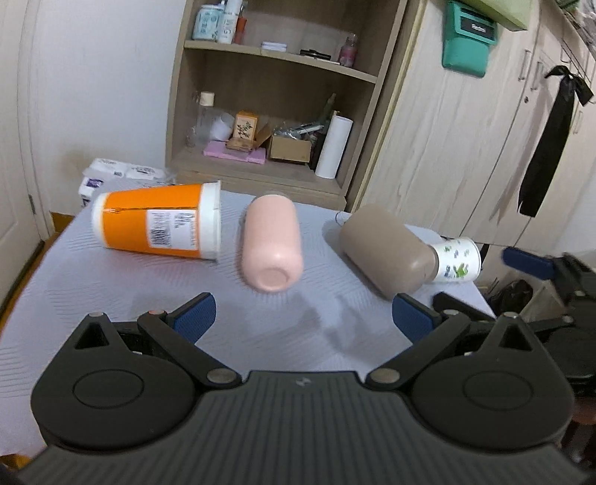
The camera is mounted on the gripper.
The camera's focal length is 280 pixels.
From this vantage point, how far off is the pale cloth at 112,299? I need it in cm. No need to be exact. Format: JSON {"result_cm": 21}
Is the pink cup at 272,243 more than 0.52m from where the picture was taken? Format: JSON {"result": false}
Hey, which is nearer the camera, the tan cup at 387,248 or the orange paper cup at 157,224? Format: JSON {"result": "orange paper cup"}
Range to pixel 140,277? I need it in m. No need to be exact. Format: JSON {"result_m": 0.24}
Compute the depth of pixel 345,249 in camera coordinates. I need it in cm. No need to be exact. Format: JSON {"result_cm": 34}
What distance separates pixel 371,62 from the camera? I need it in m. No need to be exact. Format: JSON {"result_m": 0.62}
